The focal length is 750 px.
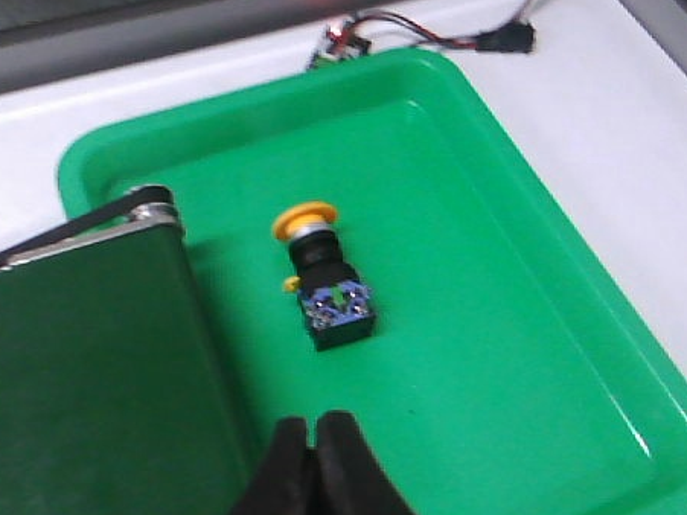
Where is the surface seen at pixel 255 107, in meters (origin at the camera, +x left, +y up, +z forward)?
(0.054, 0.092, 0.459)

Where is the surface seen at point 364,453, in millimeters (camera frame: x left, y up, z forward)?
(-3, -25, 97)

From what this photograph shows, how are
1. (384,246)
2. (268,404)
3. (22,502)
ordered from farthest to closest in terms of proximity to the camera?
(384,246) → (268,404) → (22,502)

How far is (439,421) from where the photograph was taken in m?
0.384

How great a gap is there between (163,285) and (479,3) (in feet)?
1.174

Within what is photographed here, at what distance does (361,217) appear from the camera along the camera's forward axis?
0.452 m

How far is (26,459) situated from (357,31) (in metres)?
0.373

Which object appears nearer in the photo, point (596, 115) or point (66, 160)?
point (66, 160)

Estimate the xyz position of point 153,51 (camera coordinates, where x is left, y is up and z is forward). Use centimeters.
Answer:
(12.9, 14.0, 50.9)

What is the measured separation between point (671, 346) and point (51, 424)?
12.62 inches

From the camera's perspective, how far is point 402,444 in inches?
14.81

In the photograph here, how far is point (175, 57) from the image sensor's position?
0.517 metres

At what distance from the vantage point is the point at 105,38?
1.590ft

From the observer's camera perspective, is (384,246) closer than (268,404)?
No

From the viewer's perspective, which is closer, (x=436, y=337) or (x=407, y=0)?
(x=436, y=337)

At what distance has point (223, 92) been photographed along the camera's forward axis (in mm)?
502

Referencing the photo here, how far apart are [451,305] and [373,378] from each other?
64mm

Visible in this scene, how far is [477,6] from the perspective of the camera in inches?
22.44

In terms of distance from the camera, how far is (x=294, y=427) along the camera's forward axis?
105 millimetres

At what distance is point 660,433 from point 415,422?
0.120 metres

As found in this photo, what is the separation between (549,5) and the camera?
0.576 metres

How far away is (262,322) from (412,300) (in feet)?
0.278

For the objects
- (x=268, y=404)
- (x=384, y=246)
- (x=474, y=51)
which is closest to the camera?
(x=268, y=404)
